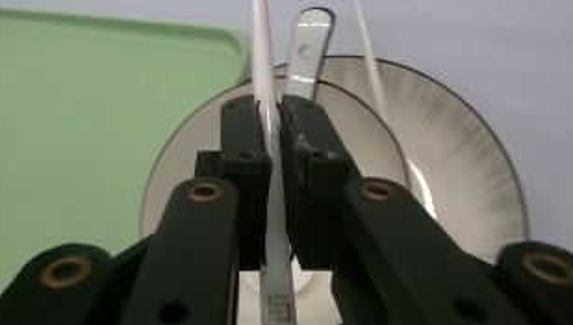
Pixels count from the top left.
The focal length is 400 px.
Q1. Please tell me the depth of the white plate near (447, 145) as seen from the camera. Use meters. Number only.
A1. 0.213

Q2. Let me know the depth of the white spoon near (310, 43). Use meters. Number only.
A2. 0.173

Q3. Compute the depth of the spot at pixel (54, 32) in camera coordinates. Use meters. Number only.
A3. 0.368

Q4. Range to the pale green tray near (39, 127)? Use meters. Number only.
A4. 0.324

